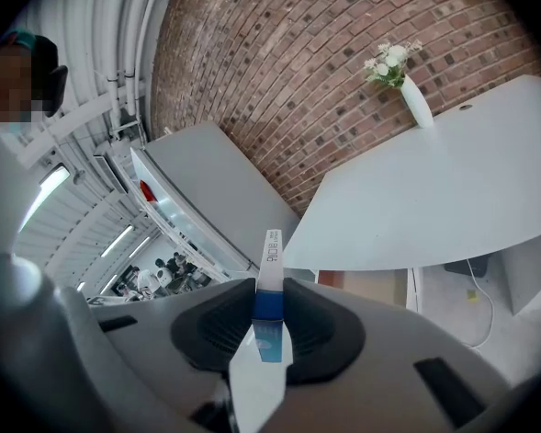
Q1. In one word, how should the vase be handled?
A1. Gently

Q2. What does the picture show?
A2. A gripper holds a small, narrow box in a room with a brick wall, a table with a vase of flowers, and a person at the left edge.

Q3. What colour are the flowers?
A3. The flowers are white.

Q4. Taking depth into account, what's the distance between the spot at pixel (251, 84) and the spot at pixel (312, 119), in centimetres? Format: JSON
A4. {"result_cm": 39.9}

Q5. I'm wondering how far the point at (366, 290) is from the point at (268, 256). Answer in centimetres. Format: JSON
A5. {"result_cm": 44.6}

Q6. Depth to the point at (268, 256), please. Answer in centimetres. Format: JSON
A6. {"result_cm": 13.8}

